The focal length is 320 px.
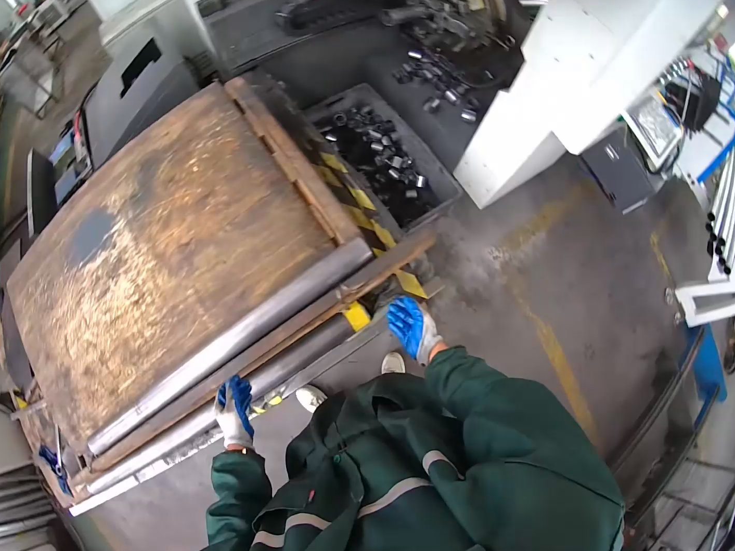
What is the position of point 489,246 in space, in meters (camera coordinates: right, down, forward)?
(0.613, -0.149, 1.522)

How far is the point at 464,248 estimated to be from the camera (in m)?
1.505

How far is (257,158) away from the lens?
2.559ft

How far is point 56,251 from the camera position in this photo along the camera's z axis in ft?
2.130

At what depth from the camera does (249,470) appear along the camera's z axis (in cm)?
41.8

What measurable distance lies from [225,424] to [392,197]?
1.244 meters

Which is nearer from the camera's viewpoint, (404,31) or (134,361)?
(134,361)

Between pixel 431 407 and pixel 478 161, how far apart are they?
3.146 ft

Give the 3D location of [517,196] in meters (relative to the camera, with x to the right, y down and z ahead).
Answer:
(0.792, -0.420, 1.517)

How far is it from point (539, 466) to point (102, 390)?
3.347ft

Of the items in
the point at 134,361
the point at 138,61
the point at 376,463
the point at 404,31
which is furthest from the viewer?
the point at 404,31

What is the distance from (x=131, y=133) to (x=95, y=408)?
3.158 ft

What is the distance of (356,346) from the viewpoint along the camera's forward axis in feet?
2.695

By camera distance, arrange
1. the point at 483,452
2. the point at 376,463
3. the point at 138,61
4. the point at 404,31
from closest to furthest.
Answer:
the point at 483,452 < the point at 376,463 < the point at 138,61 < the point at 404,31

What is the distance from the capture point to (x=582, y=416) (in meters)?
1.355

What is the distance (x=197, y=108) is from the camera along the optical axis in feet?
2.521

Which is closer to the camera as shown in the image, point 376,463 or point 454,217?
point 376,463

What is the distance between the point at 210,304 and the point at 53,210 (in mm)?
1059

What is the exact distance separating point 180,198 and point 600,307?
204.2 centimetres

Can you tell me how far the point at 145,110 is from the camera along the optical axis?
0.830m

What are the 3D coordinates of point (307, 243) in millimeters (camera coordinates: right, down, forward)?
(-145, -78, 770)

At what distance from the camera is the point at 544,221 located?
5.089 ft
